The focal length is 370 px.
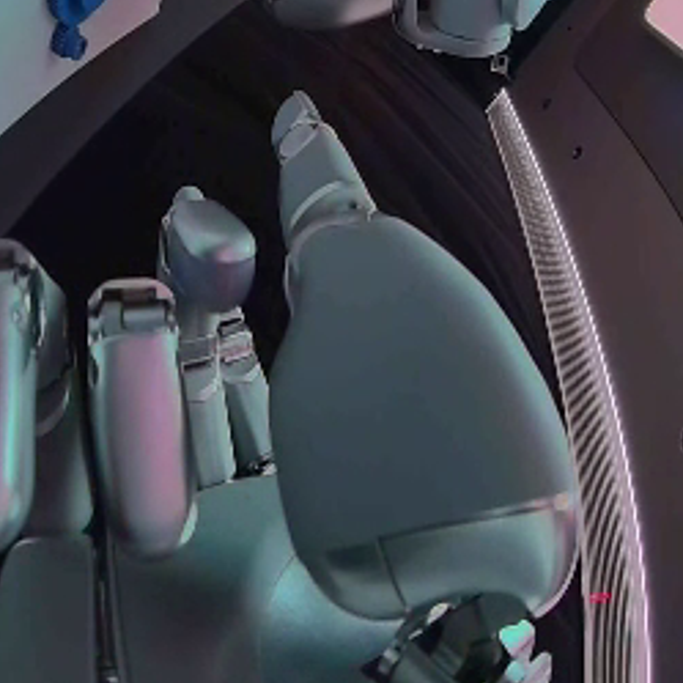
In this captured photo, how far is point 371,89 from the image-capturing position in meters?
1.41

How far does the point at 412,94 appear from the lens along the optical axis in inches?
67.44

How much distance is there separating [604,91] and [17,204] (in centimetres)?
253.2

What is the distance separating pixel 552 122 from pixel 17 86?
8.473ft

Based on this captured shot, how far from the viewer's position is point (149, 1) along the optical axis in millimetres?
266

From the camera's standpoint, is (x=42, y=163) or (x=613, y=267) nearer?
(x=42, y=163)

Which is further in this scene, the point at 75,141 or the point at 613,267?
the point at 613,267

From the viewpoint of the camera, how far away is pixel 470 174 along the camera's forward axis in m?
1.75

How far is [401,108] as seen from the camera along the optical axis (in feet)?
5.04

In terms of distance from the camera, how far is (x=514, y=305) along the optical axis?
1.48m

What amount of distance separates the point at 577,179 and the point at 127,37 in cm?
211.1

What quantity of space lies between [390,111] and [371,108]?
6.03 inches

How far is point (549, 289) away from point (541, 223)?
353 mm

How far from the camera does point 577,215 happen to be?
1640 mm

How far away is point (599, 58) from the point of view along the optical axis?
5.682 ft

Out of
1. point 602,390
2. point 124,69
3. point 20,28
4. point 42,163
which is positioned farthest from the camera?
point 602,390

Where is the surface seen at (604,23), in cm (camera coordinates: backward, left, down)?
(-174.9, -184.5, -156.9)

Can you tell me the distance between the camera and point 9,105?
0.16 metres

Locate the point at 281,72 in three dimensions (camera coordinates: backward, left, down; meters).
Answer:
(-1.000, 0.177, -0.662)

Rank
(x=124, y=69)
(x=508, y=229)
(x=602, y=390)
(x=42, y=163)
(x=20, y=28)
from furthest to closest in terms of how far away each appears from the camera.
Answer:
1. (x=508, y=229)
2. (x=602, y=390)
3. (x=124, y=69)
4. (x=42, y=163)
5. (x=20, y=28)

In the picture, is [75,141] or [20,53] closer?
[20,53]

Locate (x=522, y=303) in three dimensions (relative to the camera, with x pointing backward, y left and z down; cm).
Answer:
(-155.3, -80.6, -11.2)
